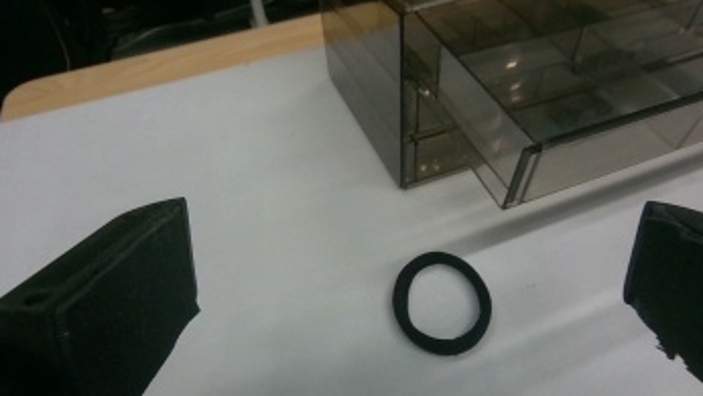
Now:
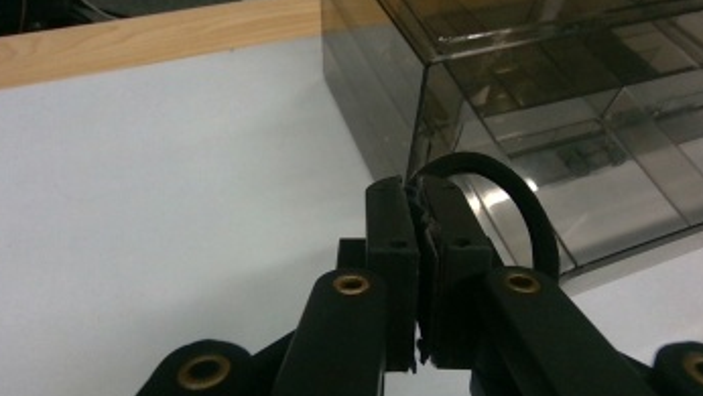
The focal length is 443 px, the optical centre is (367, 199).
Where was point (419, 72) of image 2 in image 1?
[396, 24]
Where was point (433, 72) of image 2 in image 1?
[408, 21]
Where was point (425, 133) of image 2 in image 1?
[412, 85]
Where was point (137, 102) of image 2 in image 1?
[165, 110]
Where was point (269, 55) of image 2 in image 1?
[280, 65]
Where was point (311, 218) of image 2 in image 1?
[321, 189]
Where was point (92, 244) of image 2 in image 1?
hidden
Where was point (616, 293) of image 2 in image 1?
[614, 233]
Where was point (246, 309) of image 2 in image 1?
[264, 266]
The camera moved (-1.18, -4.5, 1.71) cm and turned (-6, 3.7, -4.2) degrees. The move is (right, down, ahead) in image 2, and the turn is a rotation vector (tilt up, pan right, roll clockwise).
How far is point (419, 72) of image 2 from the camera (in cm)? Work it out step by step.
In image 1: (396, 24)
Lens distortion: small
With the camera's turn undone = (396, 24) rotated by (6, -3.7, 4.2) degrees = (383, -30)
Disparity in y = -30 − 72 = -102 px
Pixels from centre = -30 − 199 = -229 px
Depth = (focal length × move down − pixels from centre × move ahead) ÷ disparity = (443 × (-4.5) − (-229) × 1.71) ÷ (-102) = (-1993.5 − (-391.59)) ÷ (-102) = -1601.91 ÷ (-102) = 15.7 cm
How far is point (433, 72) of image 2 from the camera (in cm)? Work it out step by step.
In image 1: (408, 21)
Lens distortion: small
With the camera's turn undone = (408, 21) rotated by (6, -3.7, 4.2) degrees = (396, -32)
Disparity in y = -32 − 72 = -104 px
Pixels from centre = -32 − 199 = -231 px
Depth = (focal length × move down − pixels from centre × move ahead) ÷ disparity = (443 × (-4.5) − (-231) × 1.71) ÷ (-104) = (-1993.5 − (-395.01)) ÷ (-104) = -1598.49 ÷ (-104) = 15.4 cm
